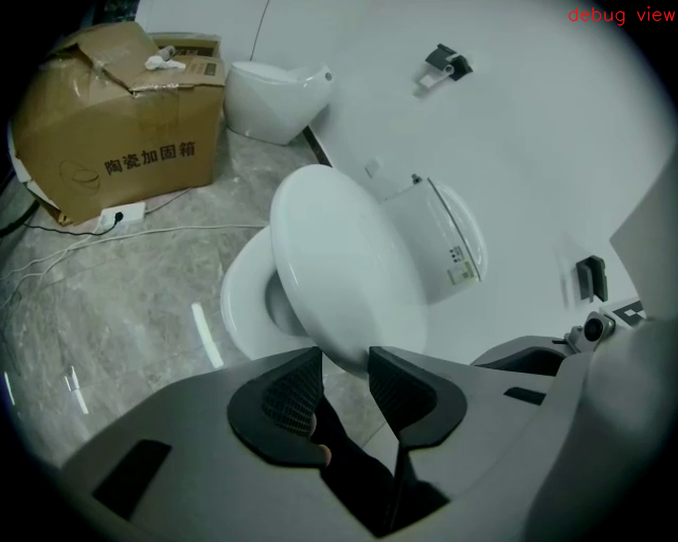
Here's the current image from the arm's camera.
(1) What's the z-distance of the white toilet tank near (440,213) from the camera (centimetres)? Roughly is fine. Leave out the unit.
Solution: 44
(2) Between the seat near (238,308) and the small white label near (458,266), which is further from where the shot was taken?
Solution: small white label
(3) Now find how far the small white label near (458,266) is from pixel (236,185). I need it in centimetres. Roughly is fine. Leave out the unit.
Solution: 101
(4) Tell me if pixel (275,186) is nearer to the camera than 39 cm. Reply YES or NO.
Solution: NO.
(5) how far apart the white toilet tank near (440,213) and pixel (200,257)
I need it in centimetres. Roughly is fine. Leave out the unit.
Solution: 85
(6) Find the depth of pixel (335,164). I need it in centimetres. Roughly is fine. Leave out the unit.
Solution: 104
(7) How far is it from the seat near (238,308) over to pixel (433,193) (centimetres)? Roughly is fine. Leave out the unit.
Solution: 57
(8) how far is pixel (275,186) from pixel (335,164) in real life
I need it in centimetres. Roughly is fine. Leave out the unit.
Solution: 49
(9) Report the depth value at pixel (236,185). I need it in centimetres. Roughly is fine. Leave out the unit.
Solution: 67
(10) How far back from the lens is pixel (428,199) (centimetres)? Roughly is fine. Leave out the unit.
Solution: 44
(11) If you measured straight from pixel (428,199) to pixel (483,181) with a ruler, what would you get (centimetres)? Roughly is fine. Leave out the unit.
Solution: 37
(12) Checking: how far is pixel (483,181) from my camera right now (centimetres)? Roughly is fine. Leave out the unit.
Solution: 50
